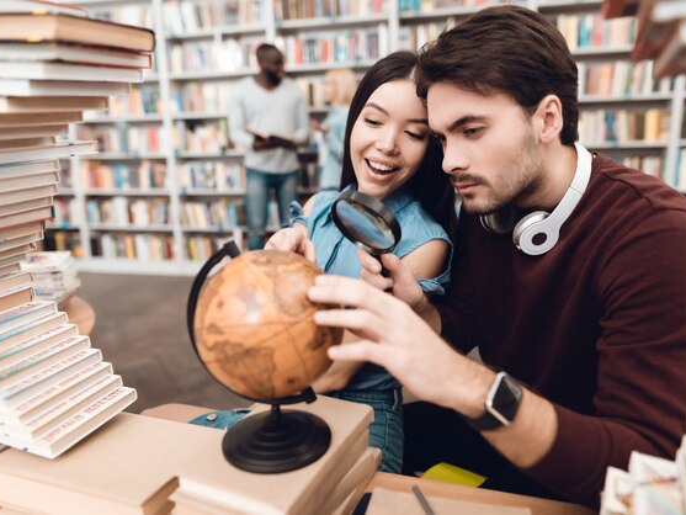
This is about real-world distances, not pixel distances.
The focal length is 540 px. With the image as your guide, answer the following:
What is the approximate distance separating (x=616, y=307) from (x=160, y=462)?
0.97 metres

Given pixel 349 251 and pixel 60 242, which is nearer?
pixel 349 251

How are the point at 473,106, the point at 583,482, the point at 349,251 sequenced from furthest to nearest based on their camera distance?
the point at 349,251, the point at 473,106, the point at 583,482

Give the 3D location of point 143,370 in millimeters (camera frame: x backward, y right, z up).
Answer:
(-3694, -1358, -768)

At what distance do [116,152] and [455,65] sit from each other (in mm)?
5785

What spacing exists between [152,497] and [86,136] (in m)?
6.33

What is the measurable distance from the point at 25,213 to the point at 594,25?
505 cm

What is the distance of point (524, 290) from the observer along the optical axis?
141 centimetres

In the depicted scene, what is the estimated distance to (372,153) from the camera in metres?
1.60

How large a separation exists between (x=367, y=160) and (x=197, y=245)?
4.75 metres

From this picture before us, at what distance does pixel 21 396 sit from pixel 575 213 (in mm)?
1277

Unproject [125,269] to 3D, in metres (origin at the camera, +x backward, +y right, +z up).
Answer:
(-6.39, -2.56, -0.14)

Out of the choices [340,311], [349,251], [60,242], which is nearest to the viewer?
[340,311]

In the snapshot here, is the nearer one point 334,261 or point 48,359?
point 48,359

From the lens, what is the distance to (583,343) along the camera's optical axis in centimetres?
131

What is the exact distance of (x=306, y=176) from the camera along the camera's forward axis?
18.5ft

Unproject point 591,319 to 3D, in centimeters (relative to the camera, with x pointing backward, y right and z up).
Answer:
(-128, 60, -15)

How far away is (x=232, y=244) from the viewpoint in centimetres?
99

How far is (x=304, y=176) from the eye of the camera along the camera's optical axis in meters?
5.64

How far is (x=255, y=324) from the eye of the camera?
796 mm

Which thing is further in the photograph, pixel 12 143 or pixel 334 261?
pixel 334 261

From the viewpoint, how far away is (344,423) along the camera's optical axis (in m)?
0.98

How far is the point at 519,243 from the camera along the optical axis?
1366mm
